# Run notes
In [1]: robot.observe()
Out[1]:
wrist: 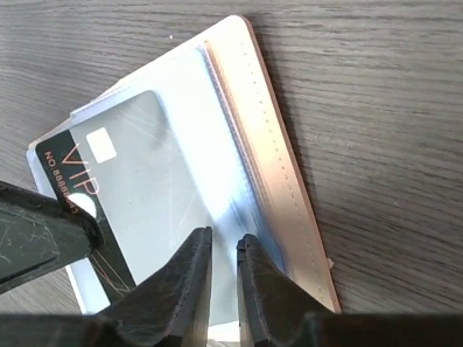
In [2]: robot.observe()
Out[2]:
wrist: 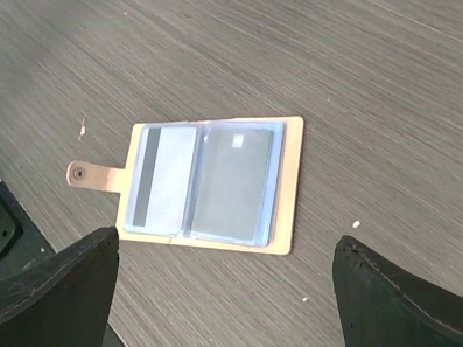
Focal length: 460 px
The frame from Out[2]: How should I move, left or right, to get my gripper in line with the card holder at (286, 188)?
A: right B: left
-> A
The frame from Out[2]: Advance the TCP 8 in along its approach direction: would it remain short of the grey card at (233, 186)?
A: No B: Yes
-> A
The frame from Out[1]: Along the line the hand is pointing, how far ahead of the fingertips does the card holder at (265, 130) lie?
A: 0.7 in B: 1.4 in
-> A
